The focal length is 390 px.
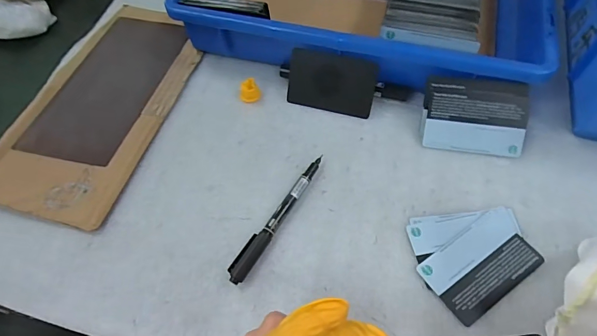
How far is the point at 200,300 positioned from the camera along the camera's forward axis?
301 mm

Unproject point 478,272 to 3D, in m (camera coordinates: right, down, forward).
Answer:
(0.138, 0.080, 0.297)

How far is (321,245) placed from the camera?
1.040ft

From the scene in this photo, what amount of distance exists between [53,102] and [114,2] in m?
0.166

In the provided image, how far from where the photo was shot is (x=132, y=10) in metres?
0.467

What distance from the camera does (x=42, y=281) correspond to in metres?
0.314

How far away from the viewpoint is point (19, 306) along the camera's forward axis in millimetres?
307

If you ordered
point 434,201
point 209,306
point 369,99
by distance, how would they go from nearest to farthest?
point 209,306, point 434,201, point 369,99

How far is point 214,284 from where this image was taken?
307 millimetres

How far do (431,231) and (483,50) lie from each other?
0.213m

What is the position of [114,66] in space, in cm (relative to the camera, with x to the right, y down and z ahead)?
(-20.3, -11.1, 42.7)

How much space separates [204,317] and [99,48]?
32.3 cm

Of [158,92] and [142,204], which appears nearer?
[142,204]

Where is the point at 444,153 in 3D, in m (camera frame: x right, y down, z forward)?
(0.134, -0.014, 0.356)

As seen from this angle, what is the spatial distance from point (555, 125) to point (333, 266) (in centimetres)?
24.8

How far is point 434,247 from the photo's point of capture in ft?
1.014

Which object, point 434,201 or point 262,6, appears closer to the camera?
point 434,201

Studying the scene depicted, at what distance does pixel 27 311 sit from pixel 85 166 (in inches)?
5.00

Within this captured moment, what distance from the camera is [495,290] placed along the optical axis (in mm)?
291

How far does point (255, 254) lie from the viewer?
1.023ft

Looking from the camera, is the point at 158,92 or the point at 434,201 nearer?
the point at 434,201

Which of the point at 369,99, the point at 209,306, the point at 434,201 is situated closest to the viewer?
the point at 209,306

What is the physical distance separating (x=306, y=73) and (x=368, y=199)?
136 millimetres
